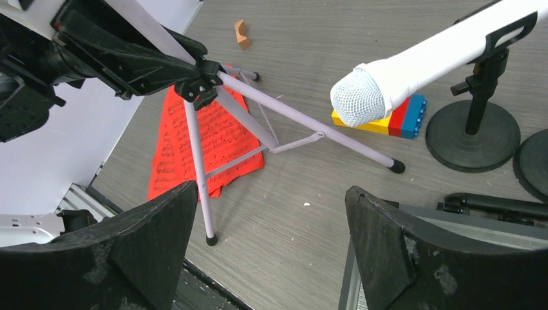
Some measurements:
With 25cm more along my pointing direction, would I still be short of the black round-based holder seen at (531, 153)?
No.
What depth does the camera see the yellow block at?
45.0cm.
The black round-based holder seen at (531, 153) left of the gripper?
No.
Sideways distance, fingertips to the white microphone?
Right 8.5cm.
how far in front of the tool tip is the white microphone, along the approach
9.7cm.
